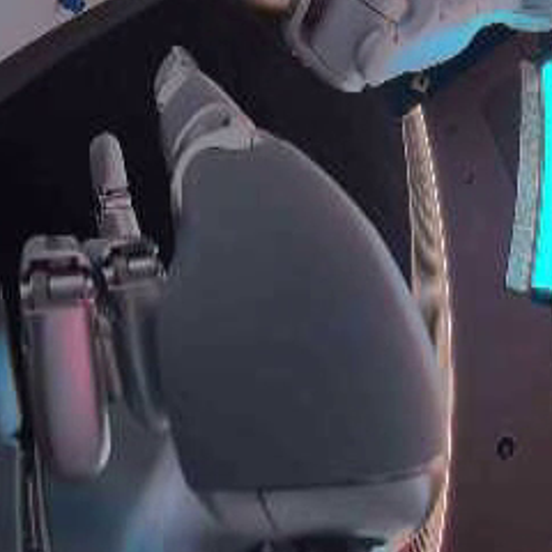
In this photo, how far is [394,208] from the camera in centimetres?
196.3

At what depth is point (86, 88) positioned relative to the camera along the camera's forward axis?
313 mm

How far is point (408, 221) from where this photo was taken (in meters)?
2.21

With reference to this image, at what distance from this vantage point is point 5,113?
0.720 feet

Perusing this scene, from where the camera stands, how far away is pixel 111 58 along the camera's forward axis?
0.34 metres

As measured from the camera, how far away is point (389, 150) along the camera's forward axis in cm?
206.9

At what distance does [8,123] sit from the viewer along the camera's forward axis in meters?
0.22

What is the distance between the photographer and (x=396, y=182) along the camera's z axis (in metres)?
2.10

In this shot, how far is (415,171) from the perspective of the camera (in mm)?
2347
